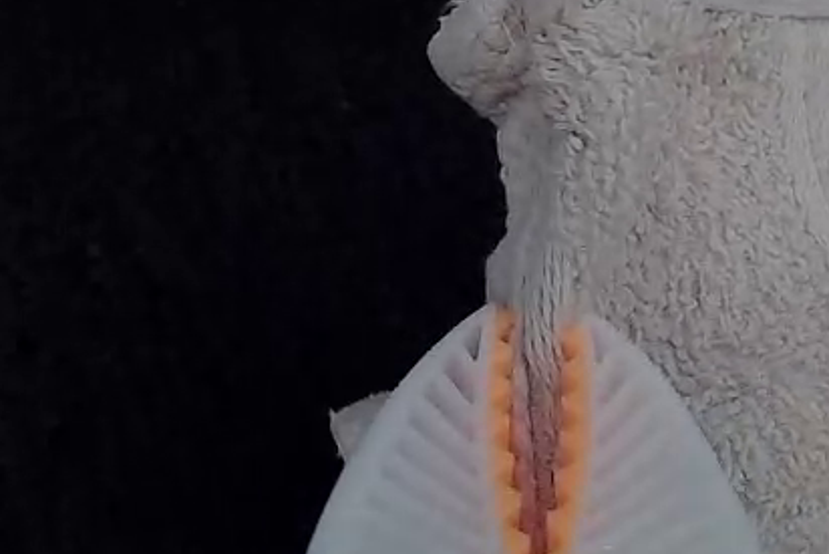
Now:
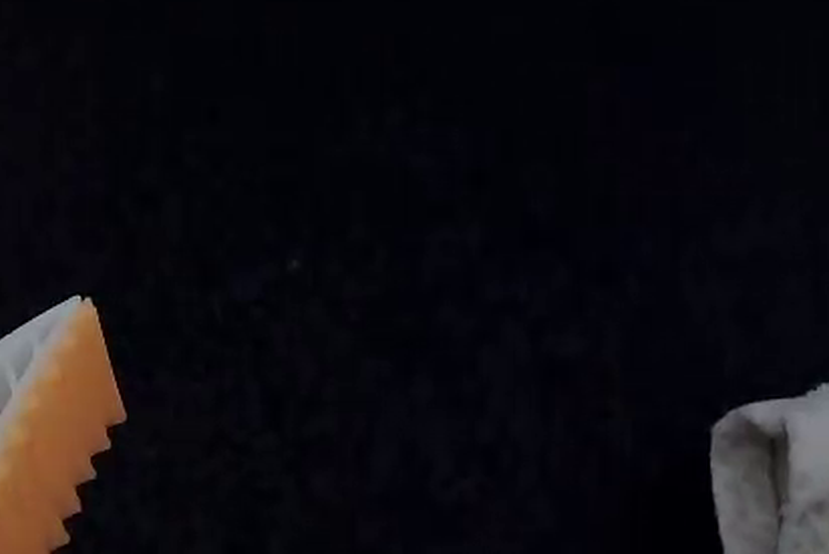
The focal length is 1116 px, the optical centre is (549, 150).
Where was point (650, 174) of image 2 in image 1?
[240, 262]
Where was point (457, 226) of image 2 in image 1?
[19, 414]
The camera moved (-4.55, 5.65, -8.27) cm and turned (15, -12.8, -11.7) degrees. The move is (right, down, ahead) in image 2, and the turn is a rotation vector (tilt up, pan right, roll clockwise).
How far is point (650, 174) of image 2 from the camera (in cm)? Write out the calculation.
In image 1: (240, 262)
Lens distortion: too large to triangulate
Depth by eye ≈ 27.1 cm
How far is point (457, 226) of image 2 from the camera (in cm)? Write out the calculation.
In image 1: (19, 414)
Lens distortion: too large to triangulate
Depth by eye ≈ 25.1 cm
